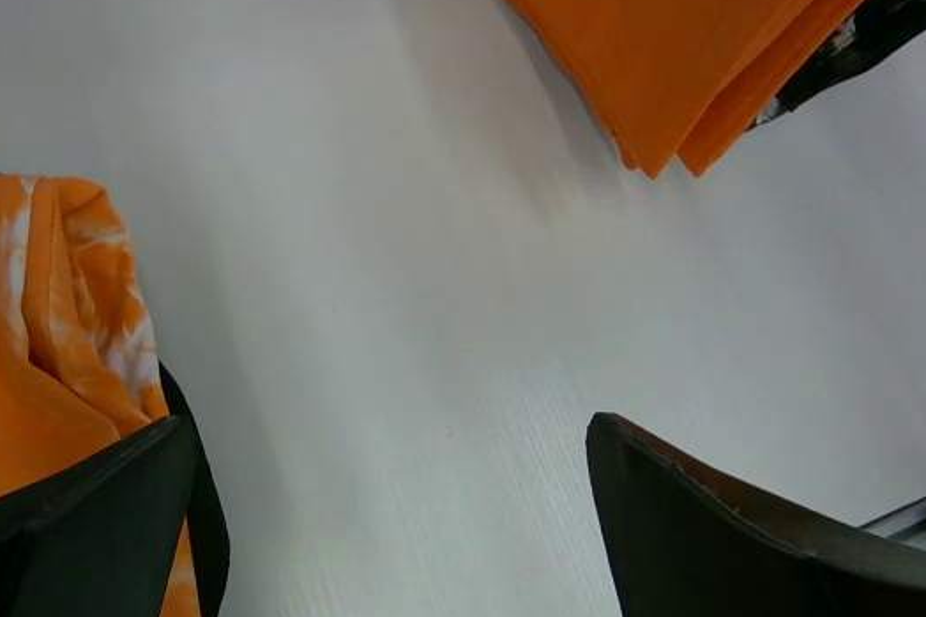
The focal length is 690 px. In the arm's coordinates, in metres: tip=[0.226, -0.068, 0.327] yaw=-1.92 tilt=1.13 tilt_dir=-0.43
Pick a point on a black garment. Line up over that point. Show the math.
Black garment: pixel (902, 6)
Where the gripper would land: (311, 489)
Gap right in the picture ≈ 0.327 m
Gap up in the picture ≈ 0.271 m
Picture right, in the arm's axes = (cos(yaw), sin(yaw)) = (cos(-1.92), sin(-1.92)) = (-0.342, -0.940)
Picture up, in the arm's axes = (-sin(yaw), cos(yaw)) = (0.940, -0.342)
Move = gap right × picture right + gap up × picture up = 0.327 × (-0.342, -0.940) + 0.271 × (0.940, -0.342) = (0.143, -0.400) m
Target = tip + move = (0.226, -0.068) + (0.143, -0.400) = (0.369, -0.468) m
Distance to move = √(0.143² + (-0.400)²) = 0.425 m
Lined up before the move (within 0.02 m)? 0.425 ≥ 0.02, so no
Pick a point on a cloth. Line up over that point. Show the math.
Cloth: pixel (679, 22)
Where the gripper would land: (311, 489)
Gap right in the picture ≈ 0.193 m
Gap up in the picture ≈ 0.256 m
Picture right, in the arm's axes = (cos(yaw), sin(yaw)) = (cos(-1.92), sin(-1.92)) = (-0.342, -0.940)
Picture up, in the arm's axes = (-sin(yaw), cos(yaw)) = (0.940, -0.342)
Move = gap right × picture right + gap up × picture up = 0.193 × (-0.342, -0.940) + 0.256 × (0.940, -0.342) = (0.175, -0.269) m
Target = tip + move = (0.226, -0.068) + (0.175, -0.269) = (0.401, -0.337) m
Distance to move = √(0.175² + (-0.269)²) = 0.321 m
Lined up before the move (within 0.02 m)? 0.321 ≥ 0.02, so no
